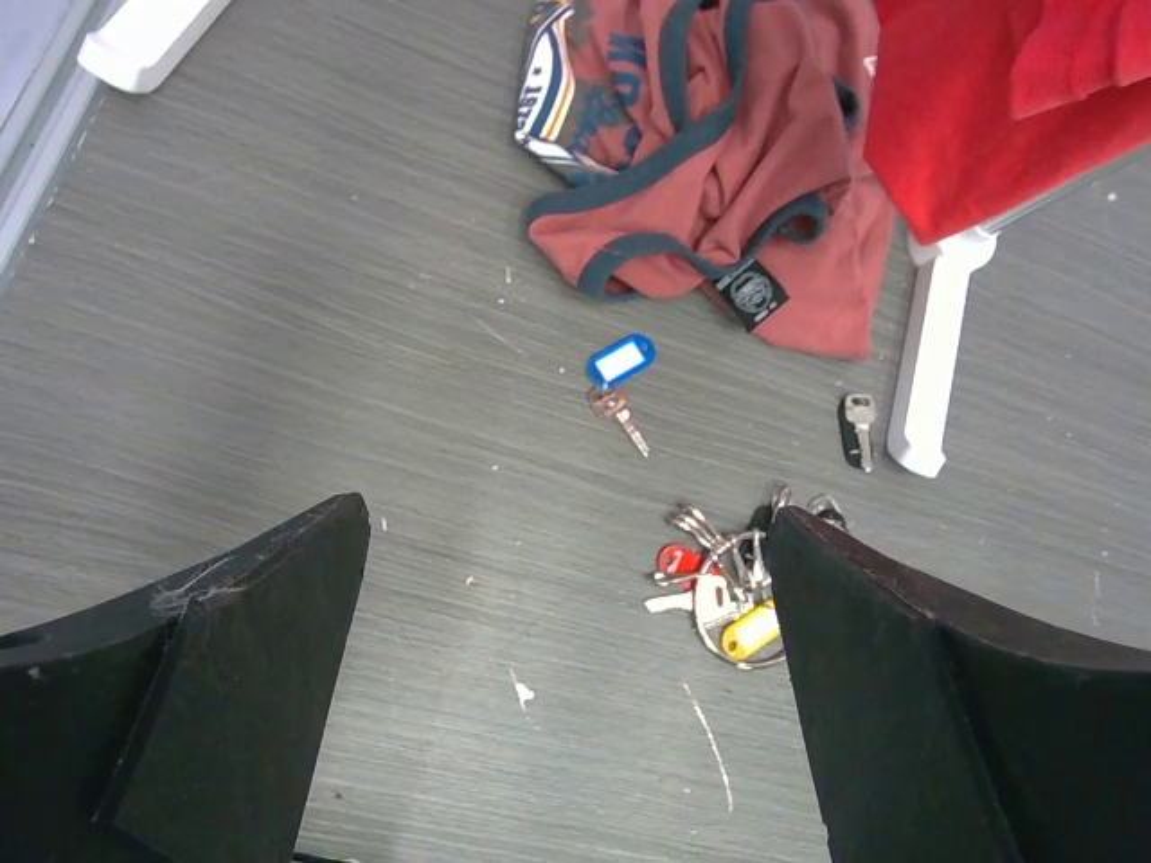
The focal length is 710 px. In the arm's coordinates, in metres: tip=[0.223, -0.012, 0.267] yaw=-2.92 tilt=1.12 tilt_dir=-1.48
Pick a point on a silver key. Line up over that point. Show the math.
Silver key: pixel (856, 405)
Where the gripper would land: (451, 560)
Offset right in the image ~ 0.268 m
Offset up in the image ~ 0.109 m
Image right, in the arm's axes = (cos(yaw), sin(yaw)) = (cos(-2.92), sin(-2.92)) = (-0.976, -0.220)
Image up, in the arm's axes = (-sin(yaw), cos(yaw)) = (0.220, -0.976)
Move = offset right * image right + offset up * image up = 0.268 * (-0.976, -0.220) + 0.109 * (0.220, -0.976) = (-0.238, -0.165) m
New position = tip + move = (0.223, -0.012) + (-0.238, -0.165) = (-0.015, -0.177) m
Length of the move = sqrt((-0.238)**2 + (-0.165)**2) = 0.290 m
Lined up already (within 0.02 m)? 0.290 >= 0.02, so no
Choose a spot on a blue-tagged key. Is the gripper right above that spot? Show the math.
Blue-tagged key: pixel (621, 360)
Where the gripper would land: (451, 560)
Offset right in the image ~ 0.099 m
Offset up in the image ~ 0.124 m
Image right, in the arm's axes = (cos(yaw), sin(yaw)) = (cos(-2.92), sin(-2.92)) = (-0.976, -0.220)
Image up, in the arm's axes = (-sin(yaw), cos(yaw)) = (0.220, -0.976)
Move = offset right * image right + offset up * image up = 0.099 * (-0.976, -0.220) + 0.124 * (0.220, -0.976) = (-0.069, -0.143) m
New position = tip + move = (0.223, -0.012) + (-0.069, -0.143) = (0.154, -0.155) m
Length of the move = sqrt((-0.069)**2 + (-0.143)**2) = 0.159 m
Lined up (within 0.02 m)? 0.159 >= 0.02, so no
